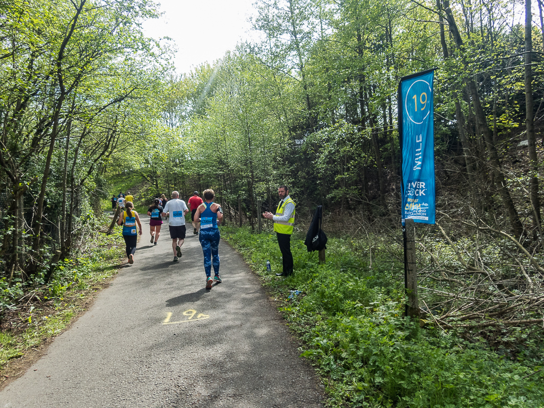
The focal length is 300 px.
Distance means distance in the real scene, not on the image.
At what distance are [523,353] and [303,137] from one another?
16.2 meters

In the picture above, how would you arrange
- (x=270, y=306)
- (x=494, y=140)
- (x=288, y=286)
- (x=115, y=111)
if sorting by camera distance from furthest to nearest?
(x=494, y=140) > (x=115, y=111) > (x=288, y=286) > (x=270, y=306)

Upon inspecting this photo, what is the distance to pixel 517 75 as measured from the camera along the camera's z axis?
8.36 meters

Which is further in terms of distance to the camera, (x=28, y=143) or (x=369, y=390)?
(x=28, y=143)

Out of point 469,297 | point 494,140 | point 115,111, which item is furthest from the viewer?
point 494,140

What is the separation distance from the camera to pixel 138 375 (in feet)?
11.7

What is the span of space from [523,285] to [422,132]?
11.5 feet

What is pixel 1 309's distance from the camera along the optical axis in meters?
5.30

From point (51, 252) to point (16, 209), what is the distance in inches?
102

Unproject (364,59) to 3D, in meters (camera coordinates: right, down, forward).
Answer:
(3.64, -5.71, 11.83)

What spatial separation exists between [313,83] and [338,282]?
499 inches

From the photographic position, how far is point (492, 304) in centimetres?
466

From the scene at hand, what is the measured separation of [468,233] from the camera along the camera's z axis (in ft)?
22.3

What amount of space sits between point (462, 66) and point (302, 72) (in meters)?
9.42

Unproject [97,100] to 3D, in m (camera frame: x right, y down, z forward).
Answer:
(-4.67, -2.78, 8.05)

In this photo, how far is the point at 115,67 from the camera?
7965 mm

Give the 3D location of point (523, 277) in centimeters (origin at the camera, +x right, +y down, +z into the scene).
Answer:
(448, 132, 536)

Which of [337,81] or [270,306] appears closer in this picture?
[270,306]

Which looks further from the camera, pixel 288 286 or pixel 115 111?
pixel 115 111

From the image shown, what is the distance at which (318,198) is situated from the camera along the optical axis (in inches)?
749

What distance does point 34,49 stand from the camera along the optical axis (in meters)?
5.90

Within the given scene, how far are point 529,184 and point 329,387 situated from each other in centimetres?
674

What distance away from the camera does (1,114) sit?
640cm
